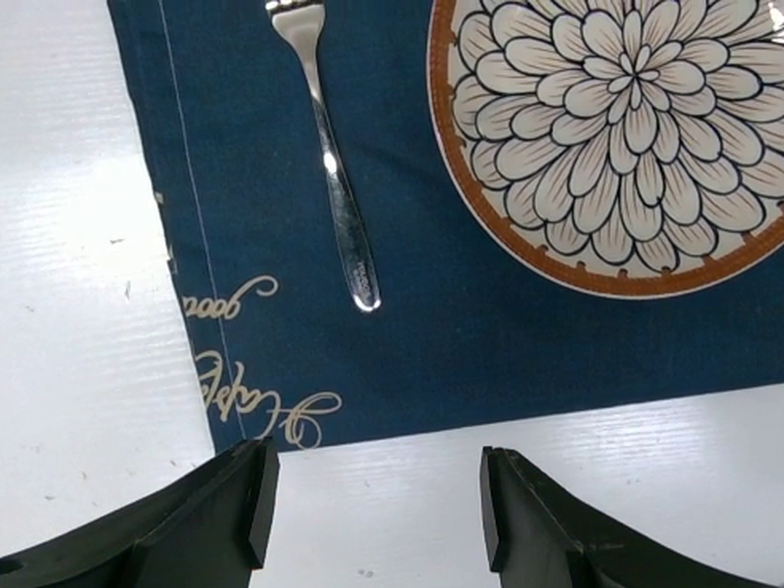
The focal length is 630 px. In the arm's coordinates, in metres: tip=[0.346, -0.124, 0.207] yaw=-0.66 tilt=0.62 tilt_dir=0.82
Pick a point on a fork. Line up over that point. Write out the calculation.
Fork: pixel (298, 31)
Where the gripper would land: (367, 326)
Error right in the image ≈ -0.031 m
Error up in the image ≈ 0.142 m
Image right, in the arm's axes = (cos(yaw), sin(yaw)) = (cos(-0.66), sin(-0.66)) = (0.790, -0.613)
Image up, in the arm's axes = (-sin(yaw), cos(yaw)) = (0.613, 0.790)
Move = error right × image right + error up × image up = -0.031 × (0.790, -0.613) + 0.142 × (0.613, 0.790) = (0.063, 0.131) m
Goal = tip + move = (0.346, -0.124) + (0.063, 0.131) = (0.409, 0.007) m
Length of the move = √(0.063² + 0.131²) = 0.145 m
Lined up before the move (within 0.02 m)? 0.145 ≥ 0.02, so no
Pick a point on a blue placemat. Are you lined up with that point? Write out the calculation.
Blue placemat: pixel (475, 341)
Where the gripper would land: (367, 326)
Error right in the image ≈ 0.059 m
Error up in the image ≈ -0.009 m
Image right, in the arm's axes = (cos(yaw), sin(yaw)) = (cos(-0.66), sin(-0.66)) = (0.790, -0.613)
Image up, in the arm's axes = (-sin(yaw), cos(yaw)) = (0.613, 0.790)
Move = error right × image right + error up × image up = 0.059 × (0.790, -0.613) + (-0.009) × (0.613, 0.790) = (0.041, -0.043) m
Goal = tip + move = (0.346, -0.124) + (0.041, -0.043) = (0.387, -0.167) m
Length of the move = √(0.041² + (-0.043)²) = 0.059 m
Lined up (within 0.02 m)? 0.059 ≥ 0.02, so no
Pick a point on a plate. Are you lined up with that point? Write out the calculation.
Plate: pixel (642, 147)
Where the gripper would land: (367, 326)
Error right in the image ≈ 0.137 m
Error up in the image ≈ 0.091 m
Image right, in the arm's axes = (cos(yaw), sin(yaw)) = (cos(-0.66), sin(-0.66)) = (0.790, -0.613)
Image up, in the arm's axes = (-sin(yaw), cos(yaw)) = (0.613, 0.790)
Move = error right × image right + error up × image up = 0.137 × (0.790, -0.613) + 0.091 × (0.613, 0.790) = (0.164, -0.012) m
Goal = tip + move = (0.346, -0.124) + (0.164, -0.012) = (0.510, -0.136) m
Length of the move = √(0.164² + (-0.012)²) = 0.164 m
Lined up (within 0.02 m)? 0.164 ≥ 0.02, so no
